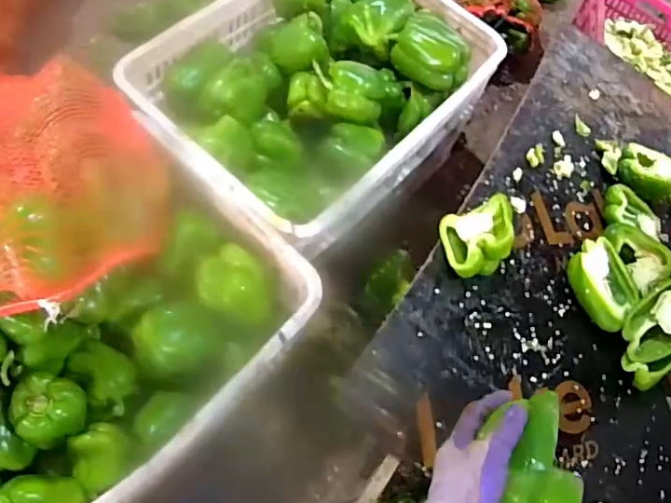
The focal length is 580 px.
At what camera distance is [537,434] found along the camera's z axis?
1.247 ft

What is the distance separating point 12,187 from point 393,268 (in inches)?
21.87

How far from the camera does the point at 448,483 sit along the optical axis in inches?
13.97

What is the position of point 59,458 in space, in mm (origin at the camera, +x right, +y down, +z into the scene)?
(-322, 260, 609)

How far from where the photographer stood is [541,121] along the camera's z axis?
77.7 centimetres

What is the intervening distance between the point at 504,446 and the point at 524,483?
0.030 meters

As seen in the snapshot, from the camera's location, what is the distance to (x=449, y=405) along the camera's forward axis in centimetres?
54.6

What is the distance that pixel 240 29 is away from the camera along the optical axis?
839 millimetres

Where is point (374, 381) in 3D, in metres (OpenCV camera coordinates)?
(0.042, 0.125, 0.551)

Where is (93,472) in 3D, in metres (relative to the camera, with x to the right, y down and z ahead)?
(-0.258, 0.254, 0.570)

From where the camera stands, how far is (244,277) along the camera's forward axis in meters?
0.612

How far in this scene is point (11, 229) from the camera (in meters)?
0.452

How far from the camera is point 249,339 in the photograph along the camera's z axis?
2.051ft

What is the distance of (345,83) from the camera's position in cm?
72.6
